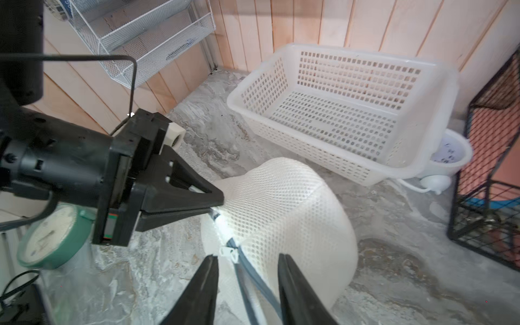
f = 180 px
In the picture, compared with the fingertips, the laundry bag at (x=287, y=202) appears higher.
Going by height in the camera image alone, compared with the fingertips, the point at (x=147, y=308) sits lower.
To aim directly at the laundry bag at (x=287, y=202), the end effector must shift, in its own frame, down.
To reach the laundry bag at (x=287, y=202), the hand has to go right.
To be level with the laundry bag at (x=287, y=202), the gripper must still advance 9cm.
